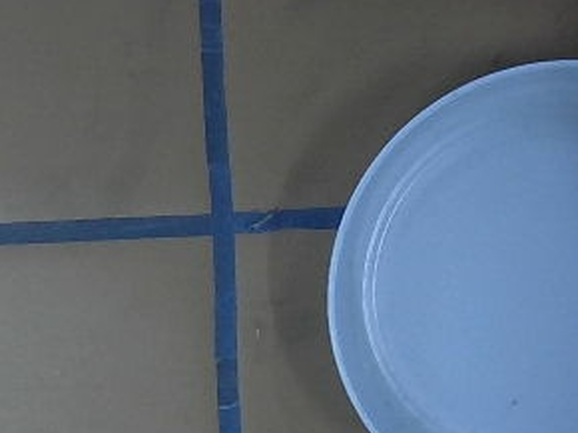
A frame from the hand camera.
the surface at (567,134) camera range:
41.3 centimeters
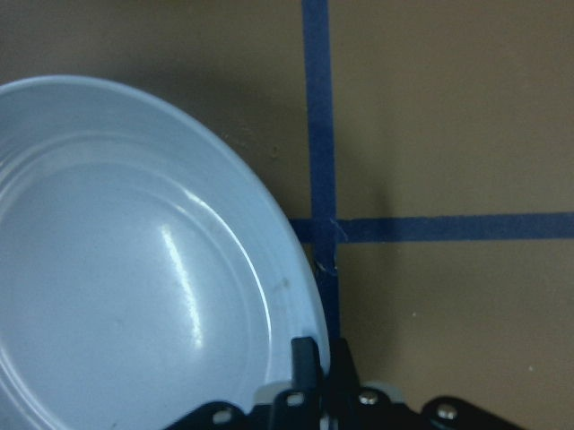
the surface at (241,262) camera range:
17.4 centimeters
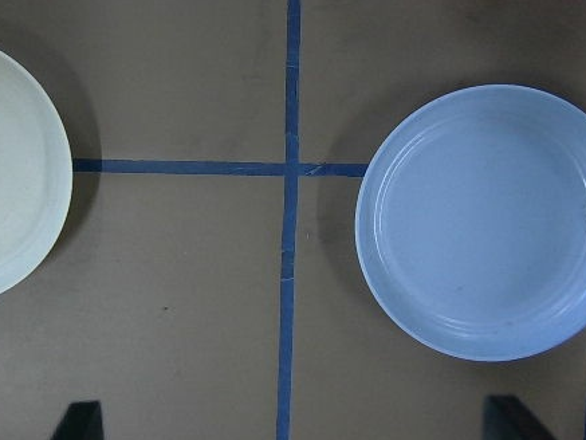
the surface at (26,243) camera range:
45.8 centimeters
